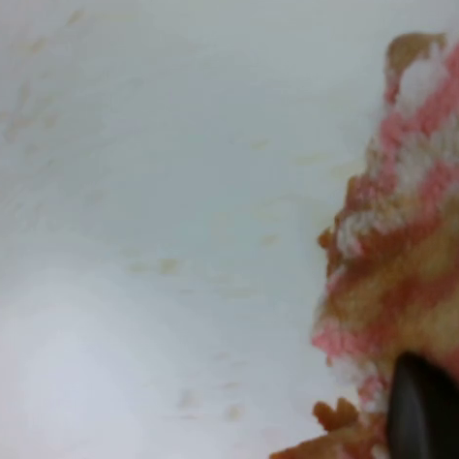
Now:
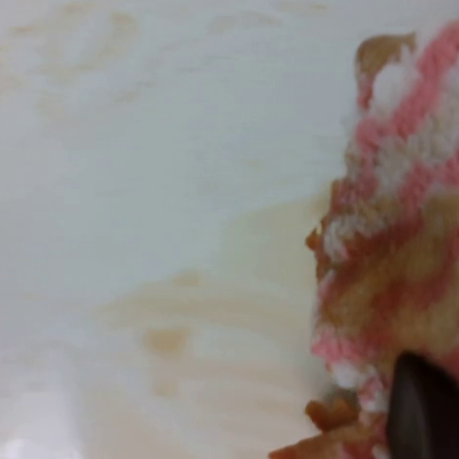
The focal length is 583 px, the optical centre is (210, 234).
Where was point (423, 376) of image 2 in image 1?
on the gripper
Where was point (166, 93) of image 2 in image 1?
out of view
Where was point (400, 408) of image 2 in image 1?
on the gripper
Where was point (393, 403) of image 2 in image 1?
on the gripper
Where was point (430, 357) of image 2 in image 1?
on the gripper
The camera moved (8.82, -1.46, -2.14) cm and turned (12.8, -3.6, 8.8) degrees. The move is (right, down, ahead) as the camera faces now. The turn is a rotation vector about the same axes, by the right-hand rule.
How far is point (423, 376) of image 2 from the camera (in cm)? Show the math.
Match in image 1: it moves with the camera, so can't triangulate
Depth ≈ 10.1 cm
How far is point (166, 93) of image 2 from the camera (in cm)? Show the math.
Match in image 1: out of view, so can't triangulate
Depth ≈ 22.0 cm
